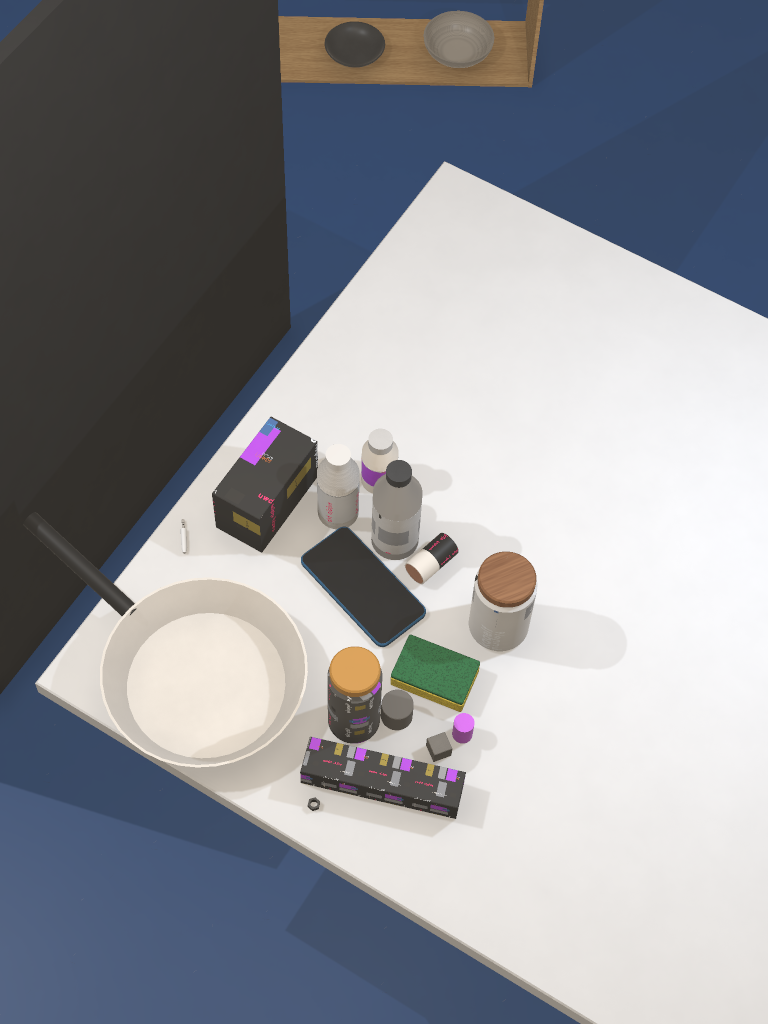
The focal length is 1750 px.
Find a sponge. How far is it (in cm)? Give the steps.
Pixel: (435, 673)
Edges: (398, 658), (471, 687)
Size in pixels = sqrt((471 - 398)**2 + (687 - 658)**2) = 79 px
Physical size ~ 9.3 cm
Depth = focal length * physical size / size in pixels = 1750 * 9.3 / 79 = 206.0 cm
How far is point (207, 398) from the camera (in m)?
2.899
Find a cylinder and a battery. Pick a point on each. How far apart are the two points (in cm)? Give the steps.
Cylinder: pixel (463, 728), depth ~ 200.7 cm
Battery: pixel (431, 558), depth ~ 211.7 cm
Difference across the image ~ 19.5 cm
Depth difference = 211.7 - 200.7 = 11.0 cm
Distance = sqrt(difference across the image**2 + depth difference**2) = sqrt(19.5**2 + 11.0**2) = 22.4 cm
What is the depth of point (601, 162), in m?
3.289
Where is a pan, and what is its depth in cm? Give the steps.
Pixel: (194, 664)
Edges: (121, 732), (172, 583)
Size in pixels = sqrt((172 - 121)**2 + (732 - 583)**2) = 157 px
Physical size ~ 19.1 cm
Depth = focal length * physical size / size in pixels = 1750 * 19.1 / 157 = 212.9 cm
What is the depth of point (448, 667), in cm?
205.2
